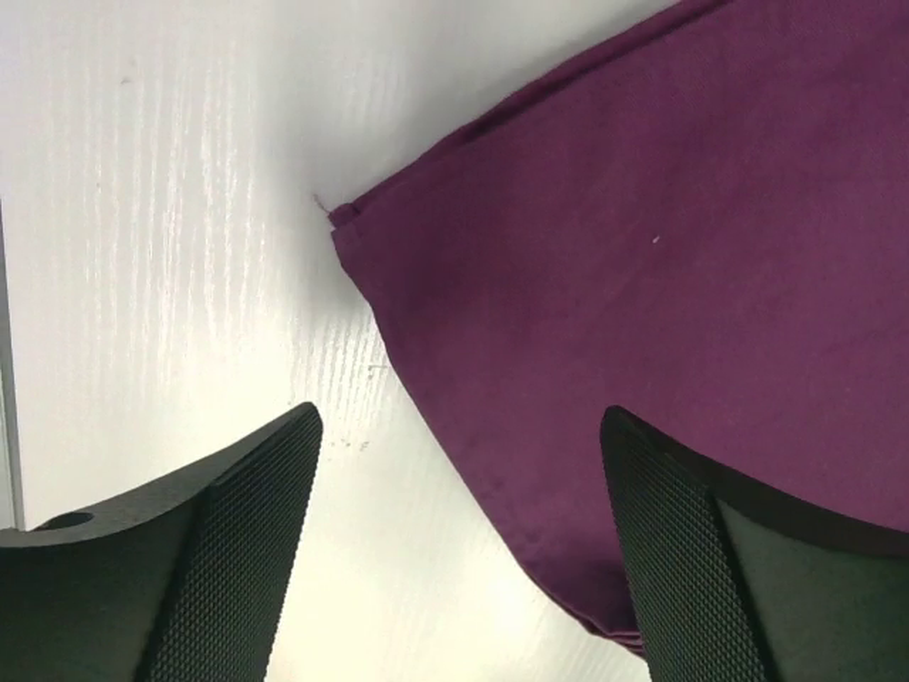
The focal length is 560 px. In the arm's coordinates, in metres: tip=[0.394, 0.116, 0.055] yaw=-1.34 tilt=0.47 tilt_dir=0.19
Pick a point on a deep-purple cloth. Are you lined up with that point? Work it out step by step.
Deep-purple cloth: at (663, 235)
Where the gripper would land: (458, 358)
Offset right in the image ≈ 0.064 m
Offset up in the image ≈ 0.041 m
Image right, in the arm's axes = (cos(yaw), sin(yaw)) = (cos(-1.34), sin(-1.34)) = (0.229, -0.973)
Image up, in the arm's axes = (-sin(yaw), cos(yaw)) = (0.973, 0.229)
Move = offset right × image right + offset up × image up = 0.064 × (0.229, -0.973) + 0.041 × (0.973, 0.229) = (0.055, -0.053) m
New position = tip + move = (0.394, 0.116) + (0.055, -0.053) = (0.449, 0.063) m
Length of the move = √(0.055² + (-0.053)²) = 0.076 m
Lined up (within 0.02 m)? 0.076 ≥ 0.02, so no
